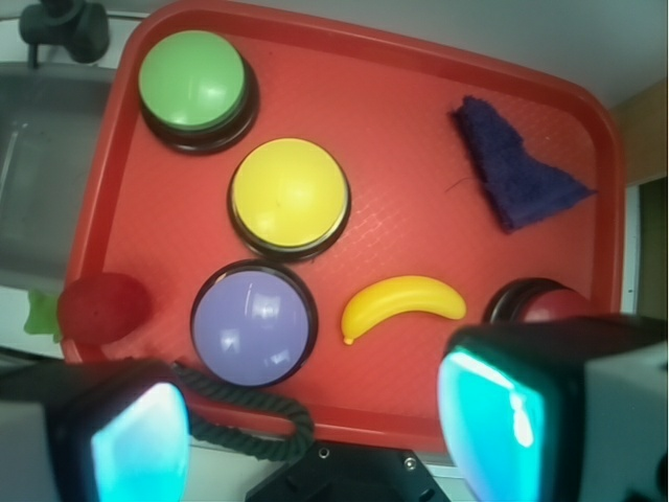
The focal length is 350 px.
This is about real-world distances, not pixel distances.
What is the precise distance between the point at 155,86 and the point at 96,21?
0.291ft

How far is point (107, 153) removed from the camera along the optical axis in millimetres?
228

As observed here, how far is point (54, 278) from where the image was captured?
0.781 feet

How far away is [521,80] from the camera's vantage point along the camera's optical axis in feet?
0.86

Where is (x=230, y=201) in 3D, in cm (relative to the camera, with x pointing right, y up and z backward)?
(-5.9, 3.7, -23.2)

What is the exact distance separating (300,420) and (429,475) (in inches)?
3.91

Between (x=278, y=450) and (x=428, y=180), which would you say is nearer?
(x=278, y=450)

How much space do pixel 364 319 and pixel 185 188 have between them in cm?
15.6

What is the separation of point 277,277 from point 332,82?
0.16m

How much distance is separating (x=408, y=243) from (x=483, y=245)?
0.06 m

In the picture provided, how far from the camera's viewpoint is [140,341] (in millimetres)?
232

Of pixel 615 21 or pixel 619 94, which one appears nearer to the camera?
pixel 615 21

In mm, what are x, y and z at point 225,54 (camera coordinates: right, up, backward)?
(-62, 135, -225)

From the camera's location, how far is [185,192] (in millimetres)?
247

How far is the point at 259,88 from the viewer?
0.853 feet

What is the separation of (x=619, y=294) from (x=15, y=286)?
0.47 meters

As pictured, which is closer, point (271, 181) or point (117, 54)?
point (271, 181)

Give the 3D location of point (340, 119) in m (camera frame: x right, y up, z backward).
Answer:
(0.017, 0.104, -0.262)

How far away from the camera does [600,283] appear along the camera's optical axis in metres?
0.26

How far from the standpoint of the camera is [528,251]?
10.34 inches

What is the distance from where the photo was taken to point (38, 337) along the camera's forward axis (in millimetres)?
233
